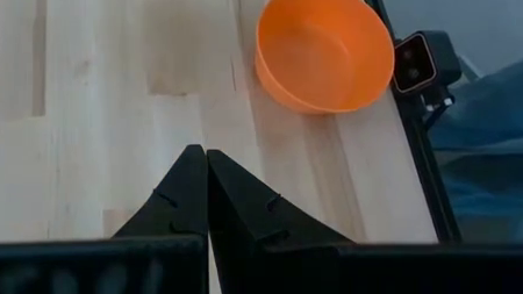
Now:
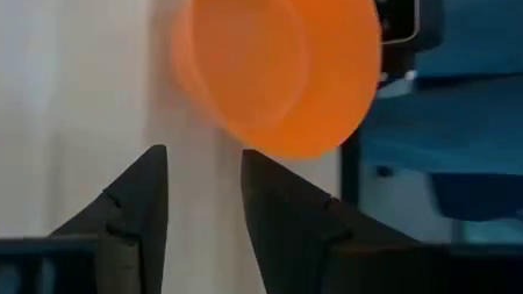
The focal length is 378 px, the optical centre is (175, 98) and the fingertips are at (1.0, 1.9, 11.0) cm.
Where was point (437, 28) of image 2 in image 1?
[454, 68]
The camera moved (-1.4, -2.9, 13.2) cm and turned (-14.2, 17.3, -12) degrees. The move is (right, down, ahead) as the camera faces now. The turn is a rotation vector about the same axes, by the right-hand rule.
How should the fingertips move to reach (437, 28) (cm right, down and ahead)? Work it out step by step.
Match in image 1: (454, 68)
Lens distortion: small
Without the rotation = (454, 68) rotated by (14.2, -17.3, 12) degrees = (321, 24)
Shift in x = 321 - 437 = -116 px
Pixels from centre = 321 - 175 = 146 px
Depth = (focal length * move right - pixels from centre * move ahead) / shift = (378 * (-1.4) - 146 * 13.2) / (-116) = (-529.2 - 1927.2) / (-116) = -2456.4 / (-116) = 21.2 cm
Right of the camera ~ 14.9 cm
Down from the camera ~ -4.0 cm
Offset = (right, down, depth) - fingertips = (14.9, -4.0, 21.2) - (1.0, 1.9, 11.0) = (13.9, -5.9, 10.2) cm
Is that point where the fingertips would close? no
